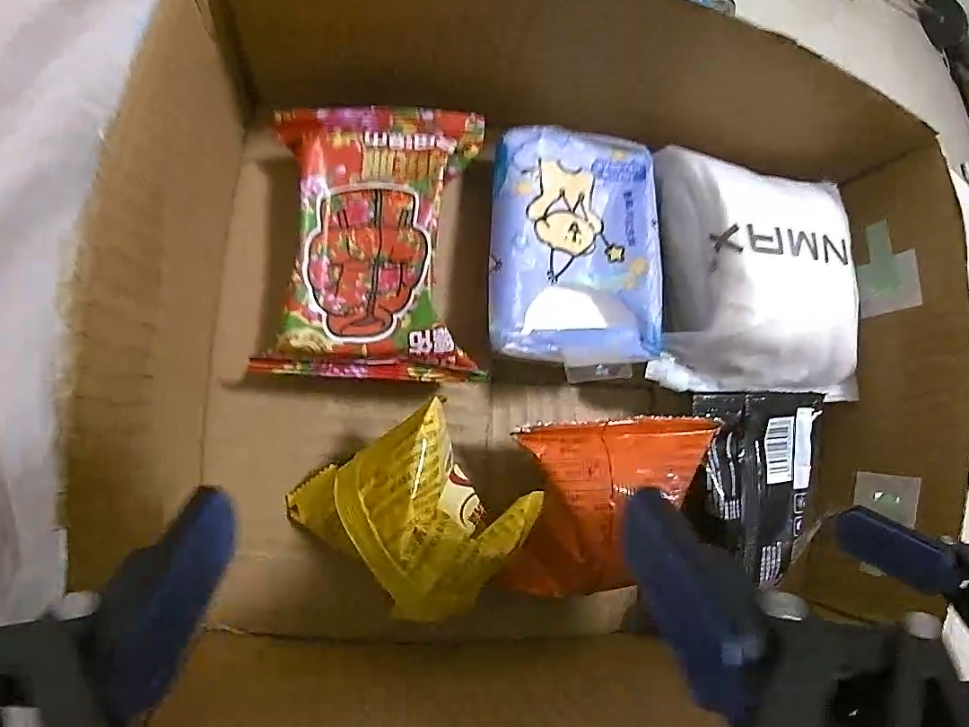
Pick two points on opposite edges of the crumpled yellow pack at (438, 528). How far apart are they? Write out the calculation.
True size ≈ 6.5 cm
Opposite edges: (355, 451), (491, 577)
Apparent size = √((491 − 355)² + (577 − 451)²) = 185 px
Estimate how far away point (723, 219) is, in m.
0.195
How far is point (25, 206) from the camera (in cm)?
19.8
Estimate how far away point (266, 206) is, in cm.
22.5
